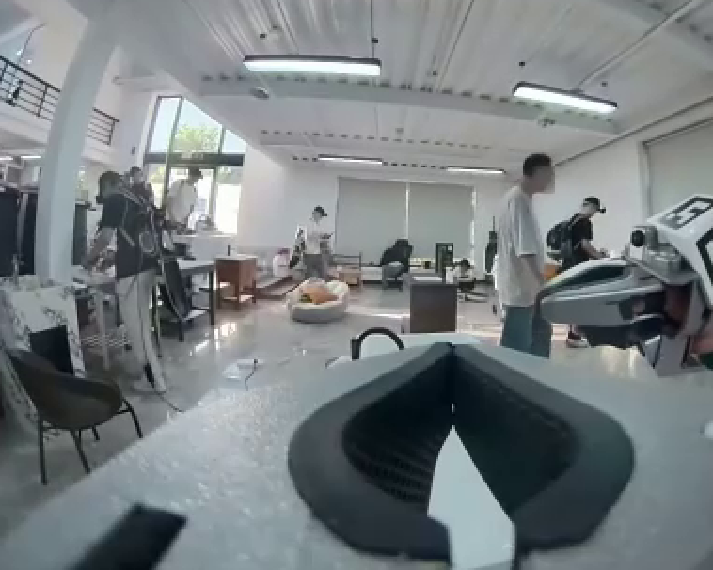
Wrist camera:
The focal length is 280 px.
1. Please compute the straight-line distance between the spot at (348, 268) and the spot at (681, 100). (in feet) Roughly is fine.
Approx. 19 feet.
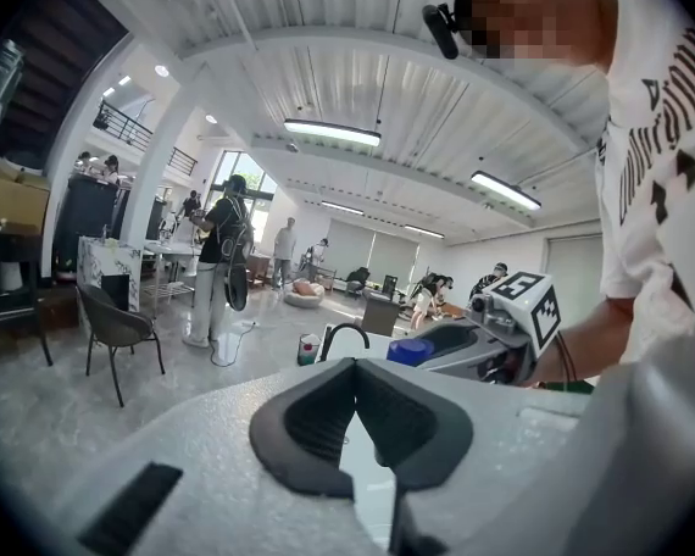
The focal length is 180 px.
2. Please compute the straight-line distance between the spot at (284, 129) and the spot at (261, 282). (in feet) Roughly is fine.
Approx. 11 feet.
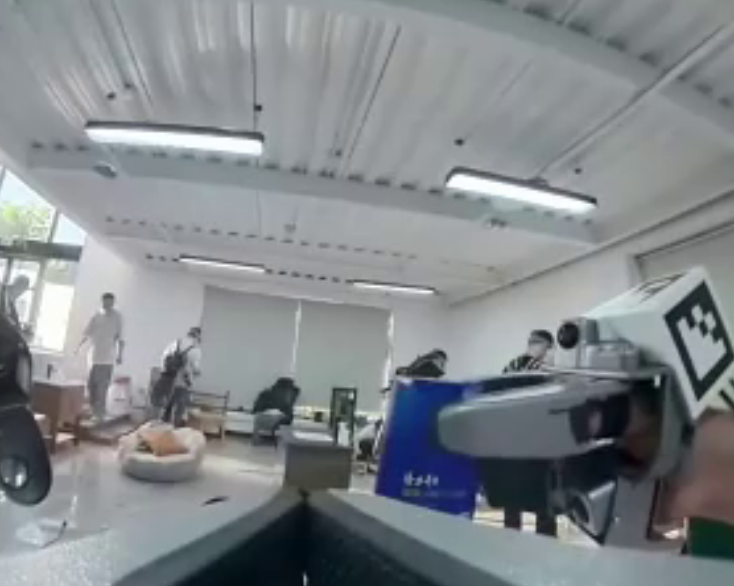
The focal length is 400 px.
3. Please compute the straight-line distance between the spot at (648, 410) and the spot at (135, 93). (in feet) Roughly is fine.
Approx. 10 feet.
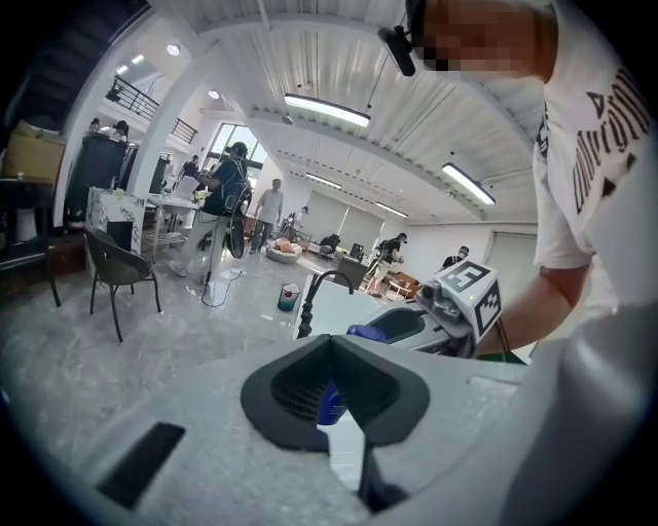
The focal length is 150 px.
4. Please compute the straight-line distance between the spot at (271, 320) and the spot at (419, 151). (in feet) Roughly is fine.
Approx. 11 feet.
